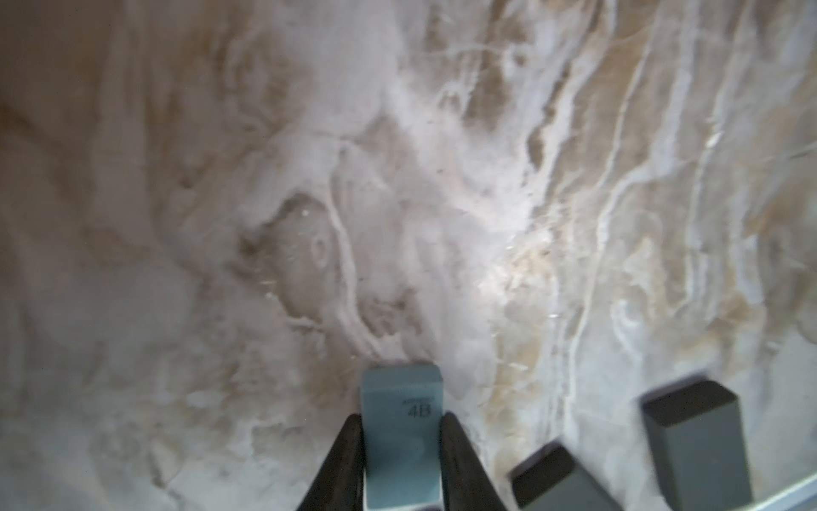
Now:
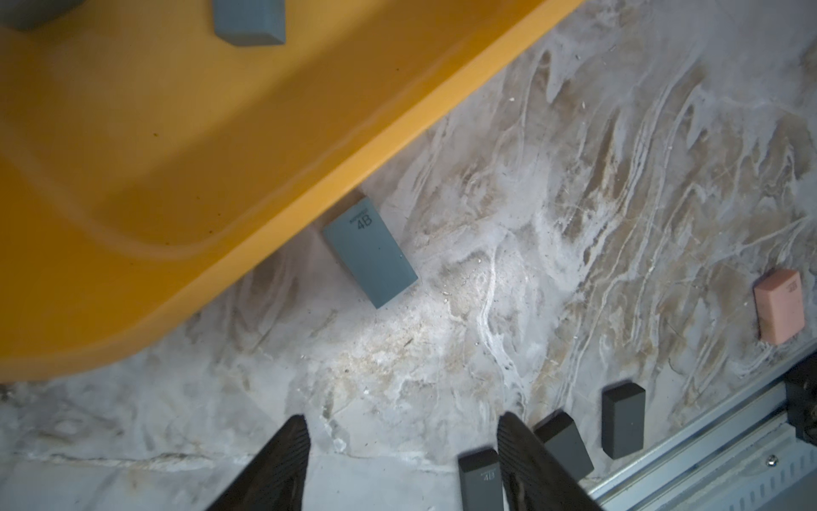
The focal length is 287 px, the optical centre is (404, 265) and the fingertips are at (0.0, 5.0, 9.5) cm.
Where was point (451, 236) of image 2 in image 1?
[234, 181]
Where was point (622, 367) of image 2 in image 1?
[677, 355]
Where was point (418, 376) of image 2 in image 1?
[271, 419]
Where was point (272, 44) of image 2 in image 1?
out of view
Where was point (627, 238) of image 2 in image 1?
[632, 85]
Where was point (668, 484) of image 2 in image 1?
out of view
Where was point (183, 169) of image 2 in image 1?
out of view
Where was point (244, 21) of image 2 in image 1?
out of view
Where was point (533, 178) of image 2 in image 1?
[358, 12]
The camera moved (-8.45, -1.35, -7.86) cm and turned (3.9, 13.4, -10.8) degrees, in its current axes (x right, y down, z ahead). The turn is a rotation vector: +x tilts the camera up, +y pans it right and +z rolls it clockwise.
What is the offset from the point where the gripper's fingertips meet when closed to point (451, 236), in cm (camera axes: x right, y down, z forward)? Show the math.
Same point in image 1: (234, 181)
Lens distortion: small
Corrected for the turn = (234, 181) rotated by (-3.9, -13.4, 10.8) degrees = (155, 147)
Disparity in x = 155 - 451 = -296 px
Pixels from centre = 155 - 404 = -249 px
Depth = (focal length · move right - pixels from centre · move ahead) / disparity = (287 · (-8.45) - (-249) · (-7.86)) / (-296) = (-2425.15 - 1957.14) / (-296) = -4382.29 / (-296) = 14.8 cm
Right of the camera = (x - centre x) · depth / focal length = (451 - 404) · 14.8 / 287 = 2.4 cm
Down from the camera = (y - centre y) · depth / focal length = (236 - 265) · 14.8 / 287 = -1.5 cm
Offset = (right, down, depth) - fingertips = (2.4, -1.5, 14.8) - (0.0, 5.0, 9.5) = (2.4, -6.5, 5.3) cm
If I closed now, would that point be between the fingertips? no
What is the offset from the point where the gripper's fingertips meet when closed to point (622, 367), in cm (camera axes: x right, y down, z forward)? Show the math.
Same point in image 1: (677, 355)
Lens distortion: small
Corrected for the turn = (677, 355) rotated by (-3.9, -13.4, 10.8) degrees = (557, 398)
Disparity in x = 557 - 622 = -65 px
Pixels from centre = 557 - 404 = 153 px
Depth = (focal length · move right - pixels from centre · move ahead) / disparity = (287 · (-8.45) - 153 · (-7.86)) / (-65) = (-2425.15 - (-1202.58)) / (-65) = -1222.57 / (-65) = 18.8 cm
Right of the camera ≈ 14.3 cm
Down from the camera ≈ 6.2 cm
Offset = (right, down, depth) - fingertips = (14.3, 6.2, 18.8) - (0.0, 5.0, 9.5) = (14.3, 1.2, 9.3) cm
If I closed now, would that point be between the fingertips? no
